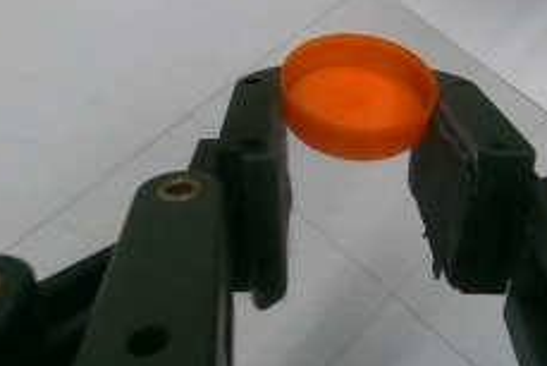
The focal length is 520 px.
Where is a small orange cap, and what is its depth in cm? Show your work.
Location: (359, 96)
Opposite edges: (283, 96), (438, 96)
Apparent size = 438 − 283 = 155 px
Actual size ≈ 3.1 cm
Depth = focal length × actual size / apparent size = 520 × 3.1 / 155 = 10.4 cm
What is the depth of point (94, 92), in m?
0.187
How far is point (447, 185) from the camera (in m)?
0.093
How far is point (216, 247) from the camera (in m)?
0.067
